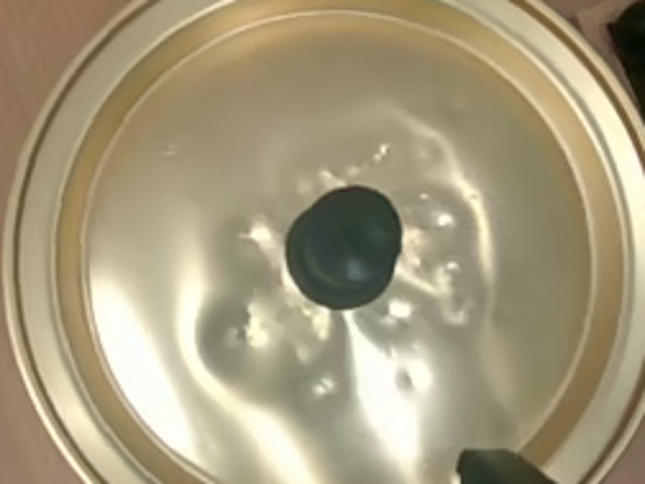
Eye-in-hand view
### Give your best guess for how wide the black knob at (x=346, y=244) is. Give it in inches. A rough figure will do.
roughly 1 in

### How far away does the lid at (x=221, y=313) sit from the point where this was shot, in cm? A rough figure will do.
roughly 25 cm

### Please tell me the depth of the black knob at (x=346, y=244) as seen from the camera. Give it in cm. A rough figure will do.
roughly 23 cm

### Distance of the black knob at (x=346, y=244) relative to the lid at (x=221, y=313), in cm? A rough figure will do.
roughly 4 cm

